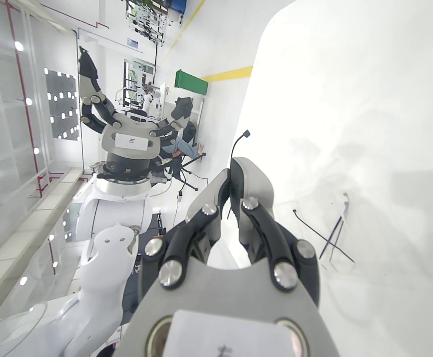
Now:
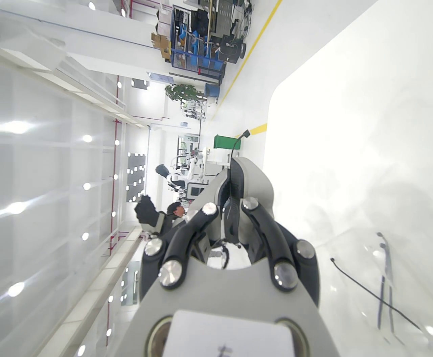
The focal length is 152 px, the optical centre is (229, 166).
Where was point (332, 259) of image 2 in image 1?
[294, 210]
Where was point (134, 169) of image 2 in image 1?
[59, 95]
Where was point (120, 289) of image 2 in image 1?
[62, 228]
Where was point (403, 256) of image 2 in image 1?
[359, 212]
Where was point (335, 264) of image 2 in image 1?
[296, 214]
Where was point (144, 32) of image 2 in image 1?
out of view
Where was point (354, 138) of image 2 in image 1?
[352, 102]
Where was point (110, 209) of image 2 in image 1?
[29, 144]
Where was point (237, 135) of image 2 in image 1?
[205, 76]
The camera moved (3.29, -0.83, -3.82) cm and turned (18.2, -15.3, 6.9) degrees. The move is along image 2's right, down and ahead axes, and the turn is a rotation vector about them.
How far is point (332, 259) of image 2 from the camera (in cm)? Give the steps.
Match in image 1: (294, 210)
Lens distortion: small
Without the rotation = (294, 210) rotated by (-18.2, 15.3, -6.9) degrees = (379, 271)
Disparity in x = 379 − 332 = 47 px
Pixels from centre = 379 − 229 = 150 px
Depth = (focal length × move right − pixels from centre × move ahead) / disparity = (152 × 3.29 − 150 × (-3.82)) / 47 = (500.08 − (-573)) / 47 = 1073.08 / 47 = 22.8 cm
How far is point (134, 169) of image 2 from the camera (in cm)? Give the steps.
Match in image 1: (59, 95)
Lens distortion: small
Without the rotation = (59, 95) rotated by (-18.2, 15.3, -6.9) degrees = (135, 169)
Disparity in x = 135 − 134 = 1 px, too small to triangulate
Estimated depth ≈ 672.0 cm
